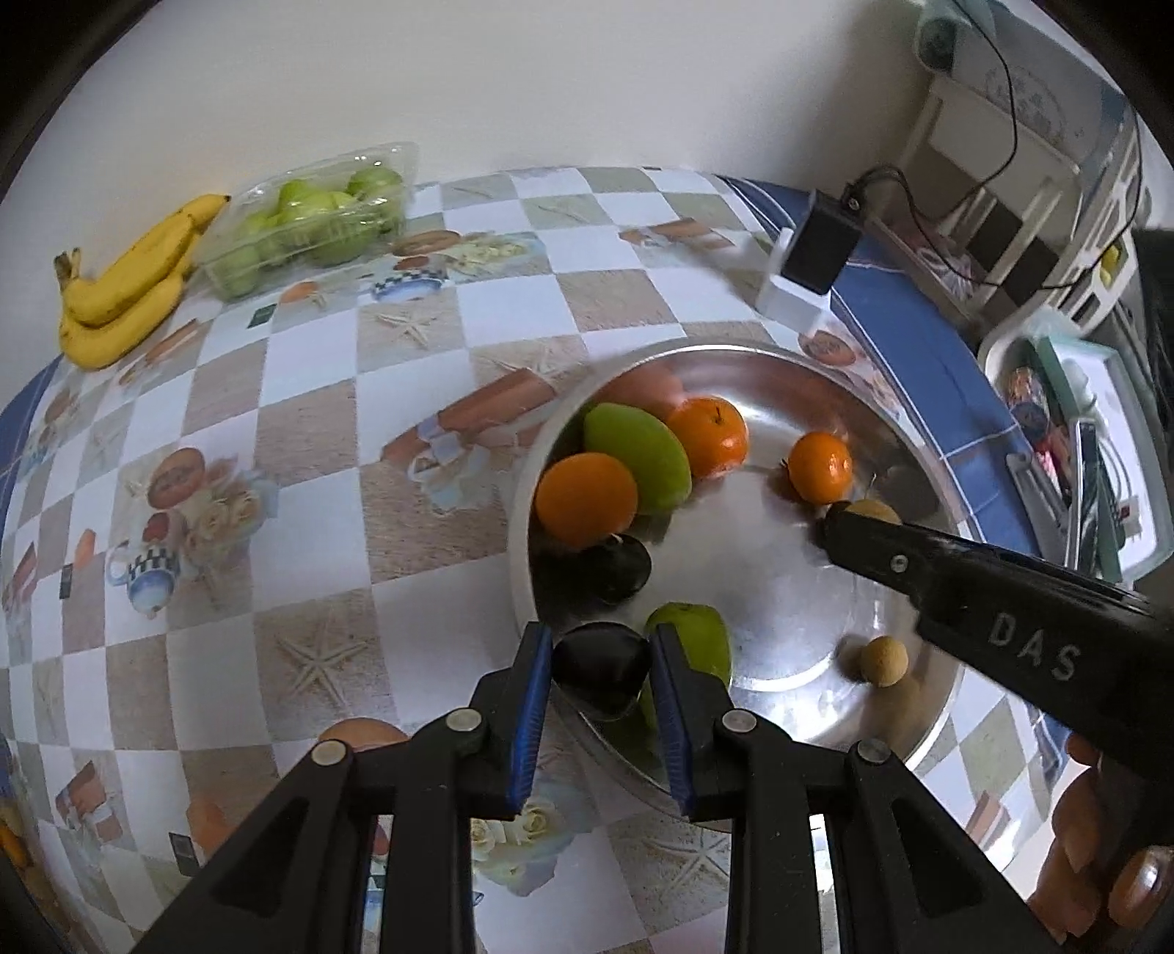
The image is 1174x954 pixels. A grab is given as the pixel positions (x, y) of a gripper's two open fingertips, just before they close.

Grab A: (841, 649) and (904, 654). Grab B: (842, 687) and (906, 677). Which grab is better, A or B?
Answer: A

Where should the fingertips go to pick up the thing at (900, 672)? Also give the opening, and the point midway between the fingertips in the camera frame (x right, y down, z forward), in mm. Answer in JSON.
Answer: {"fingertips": [[868, 619], [879, 707]], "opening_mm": 46, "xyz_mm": [141, 74, 187]}

